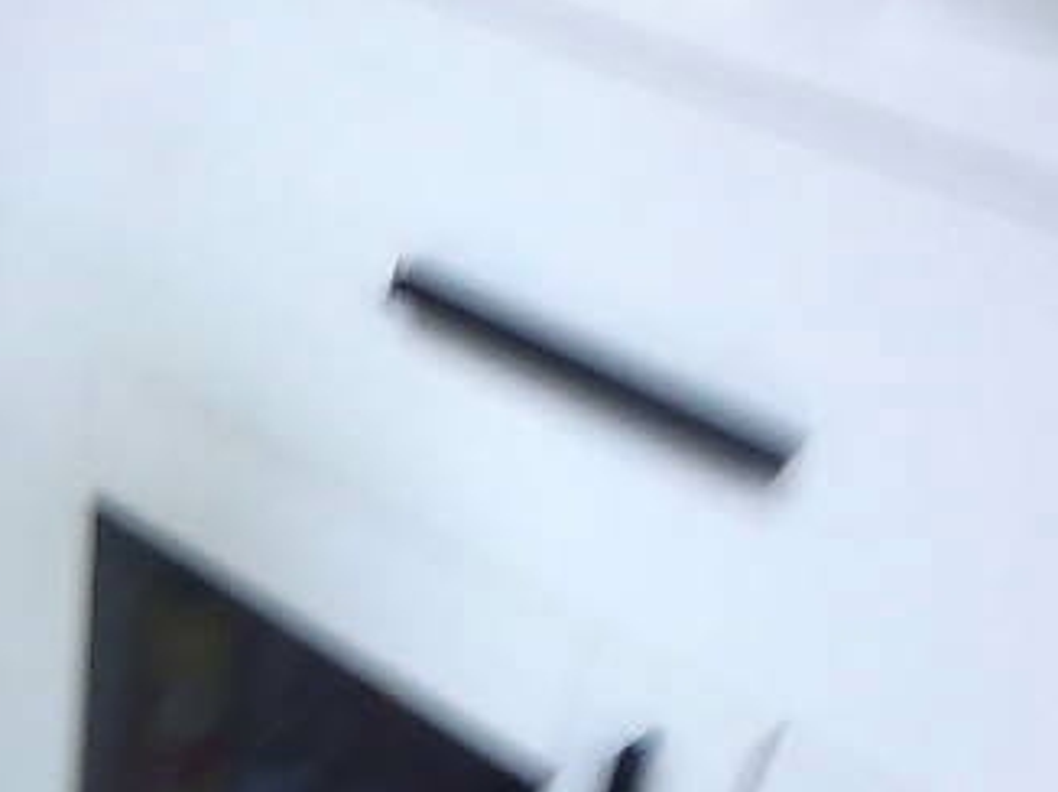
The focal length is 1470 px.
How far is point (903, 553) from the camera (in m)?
0.441
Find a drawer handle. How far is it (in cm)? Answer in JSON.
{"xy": [744, 443], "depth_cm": 44.7}
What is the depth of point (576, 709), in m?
0.547
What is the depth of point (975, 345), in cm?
40.4
